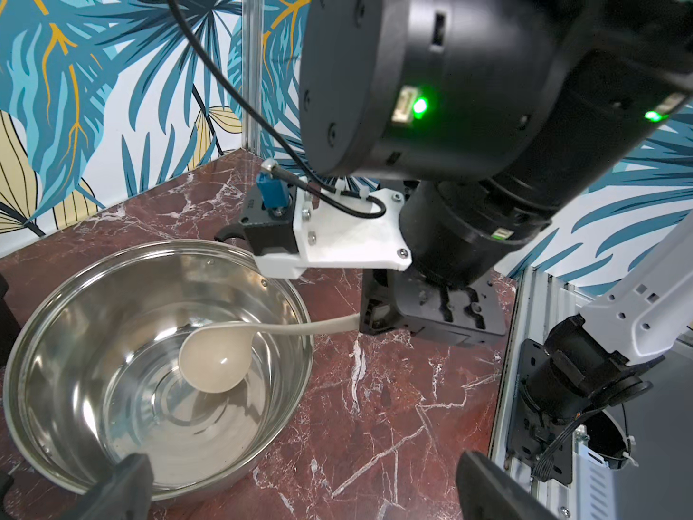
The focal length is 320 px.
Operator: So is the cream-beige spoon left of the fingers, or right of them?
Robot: left
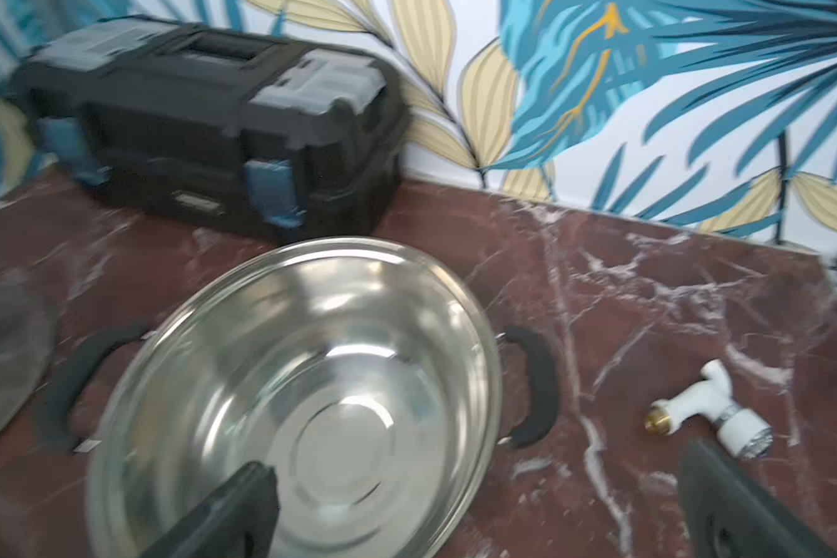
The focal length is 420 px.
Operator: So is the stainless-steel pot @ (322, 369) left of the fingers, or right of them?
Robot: left
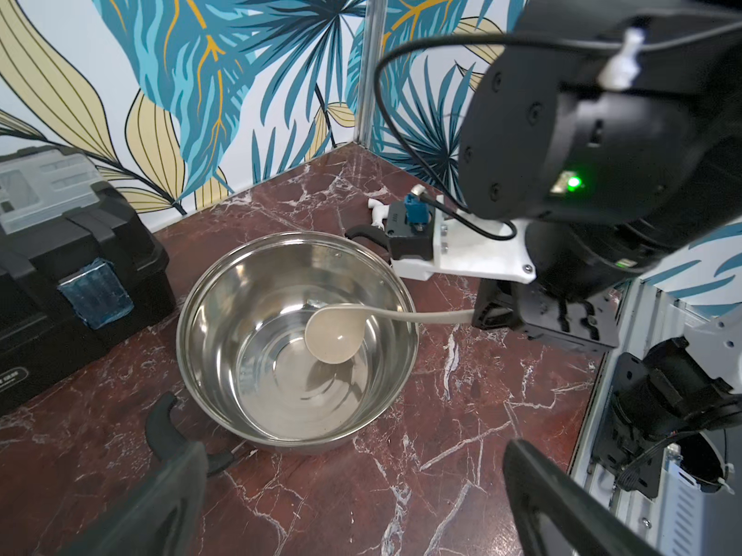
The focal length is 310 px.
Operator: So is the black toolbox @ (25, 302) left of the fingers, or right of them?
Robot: left
